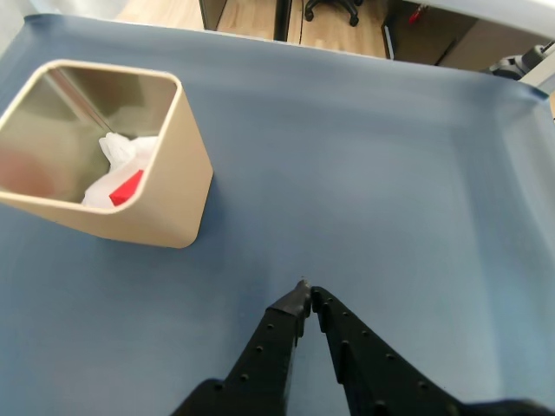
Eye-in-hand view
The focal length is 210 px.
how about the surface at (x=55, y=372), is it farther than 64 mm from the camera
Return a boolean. true
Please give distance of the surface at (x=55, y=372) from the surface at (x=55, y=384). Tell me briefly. Straight-line distance, the surface at (x=55, y=372) to the surface at (x=55, y=384): 8 mm.
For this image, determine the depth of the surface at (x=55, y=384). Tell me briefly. The z-distance from the camera to the surface at (x=55, y=384) is 157 mm.
